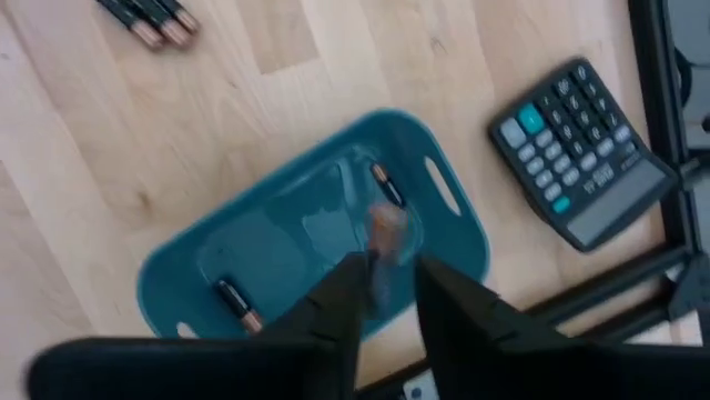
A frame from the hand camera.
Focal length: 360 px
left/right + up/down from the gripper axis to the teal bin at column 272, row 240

Left by 3.1 in, down by 3.0 in

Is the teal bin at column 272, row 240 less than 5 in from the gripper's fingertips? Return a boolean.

False

